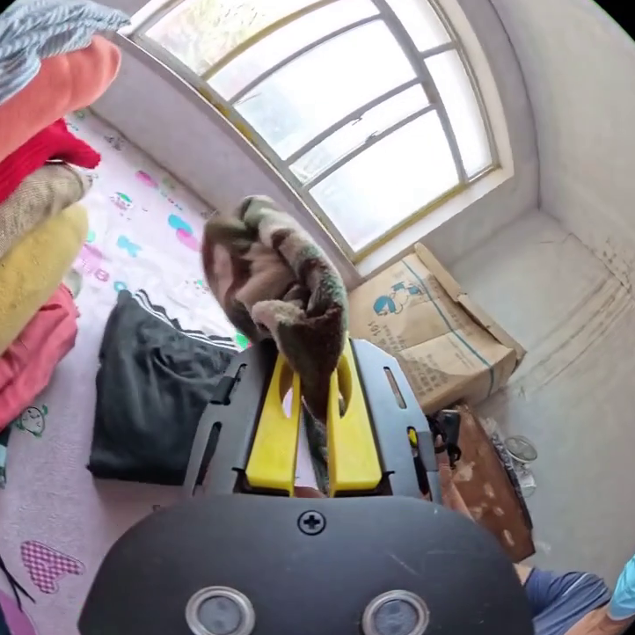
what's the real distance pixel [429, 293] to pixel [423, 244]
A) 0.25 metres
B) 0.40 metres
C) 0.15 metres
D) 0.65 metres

D

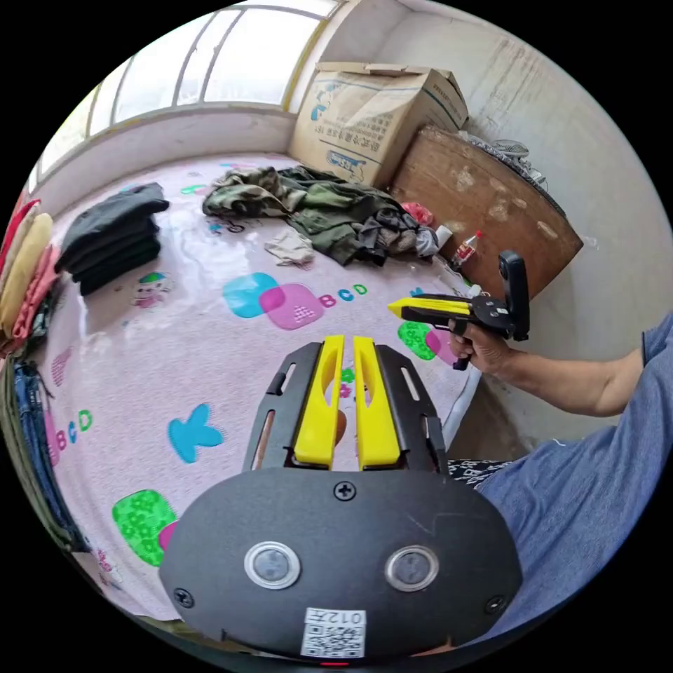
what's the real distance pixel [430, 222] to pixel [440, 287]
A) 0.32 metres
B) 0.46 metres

B

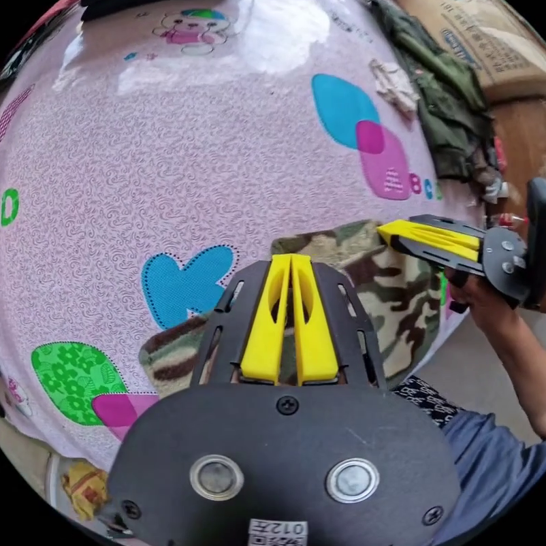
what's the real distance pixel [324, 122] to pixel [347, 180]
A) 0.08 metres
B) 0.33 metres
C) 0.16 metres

A

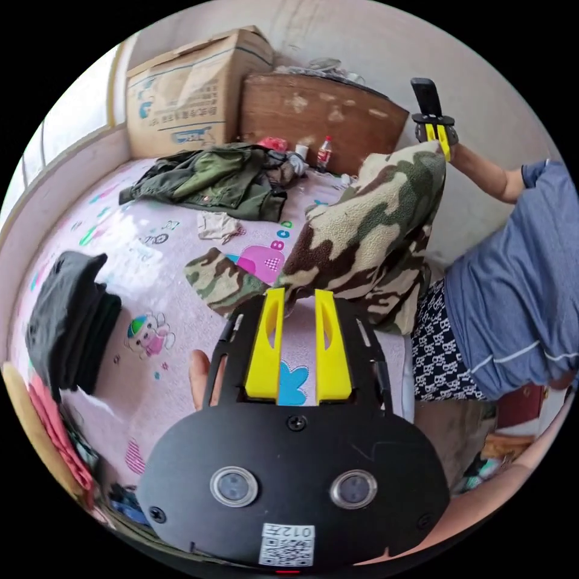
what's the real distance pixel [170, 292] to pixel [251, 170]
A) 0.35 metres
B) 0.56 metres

B

